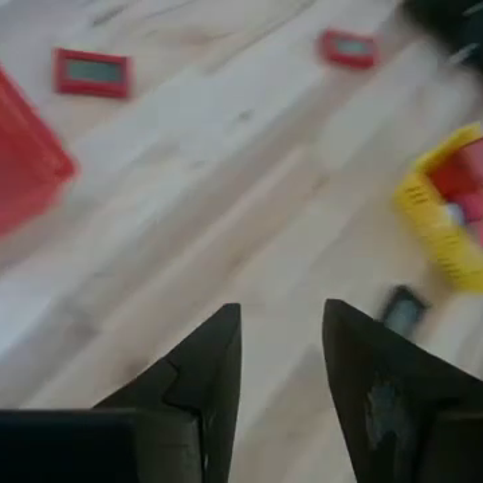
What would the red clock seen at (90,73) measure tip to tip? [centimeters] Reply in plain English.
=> The estimate for the length of the red clock seen at (90,73) is 6.1 centimeters.
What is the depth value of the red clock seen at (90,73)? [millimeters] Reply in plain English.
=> The red clock seen at (90,73) appears at a camera distance of 373 millimeters.
